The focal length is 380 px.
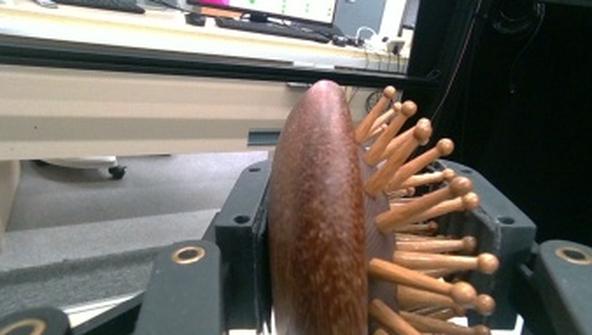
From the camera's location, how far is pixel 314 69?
3.522 feet

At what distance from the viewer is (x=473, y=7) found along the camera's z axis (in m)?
1.154

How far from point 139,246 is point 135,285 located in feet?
0.620

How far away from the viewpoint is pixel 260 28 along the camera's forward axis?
55.26 inches

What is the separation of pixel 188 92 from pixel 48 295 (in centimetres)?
72.1

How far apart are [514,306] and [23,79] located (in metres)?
1.282

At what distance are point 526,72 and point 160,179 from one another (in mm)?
1555

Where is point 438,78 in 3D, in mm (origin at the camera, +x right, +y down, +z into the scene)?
(485, -303, 1261)

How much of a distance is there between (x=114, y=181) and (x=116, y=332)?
1828 millimetres

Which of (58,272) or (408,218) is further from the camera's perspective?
(58,272)

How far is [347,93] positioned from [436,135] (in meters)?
0.404

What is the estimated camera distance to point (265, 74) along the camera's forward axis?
3.294 feet

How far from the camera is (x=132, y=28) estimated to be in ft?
3.568

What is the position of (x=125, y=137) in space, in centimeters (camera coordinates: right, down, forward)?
(-54.7, -9.6, 125.3)

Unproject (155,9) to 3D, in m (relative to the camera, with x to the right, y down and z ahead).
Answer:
(-0.517, -0.581, 1.427)

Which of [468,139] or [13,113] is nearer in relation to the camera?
[13,113]

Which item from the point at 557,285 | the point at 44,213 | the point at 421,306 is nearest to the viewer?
the point at 557,285

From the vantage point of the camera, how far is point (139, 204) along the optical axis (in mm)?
1601

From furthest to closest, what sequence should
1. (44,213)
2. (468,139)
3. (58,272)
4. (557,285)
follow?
(44,213)
(468,139)
(58,272)
(557,285)

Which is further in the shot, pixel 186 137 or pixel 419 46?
pixel 186 137

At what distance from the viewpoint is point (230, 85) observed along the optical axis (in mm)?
1296

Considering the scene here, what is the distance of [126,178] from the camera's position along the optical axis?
1767 mm

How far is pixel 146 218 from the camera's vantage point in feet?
4.979
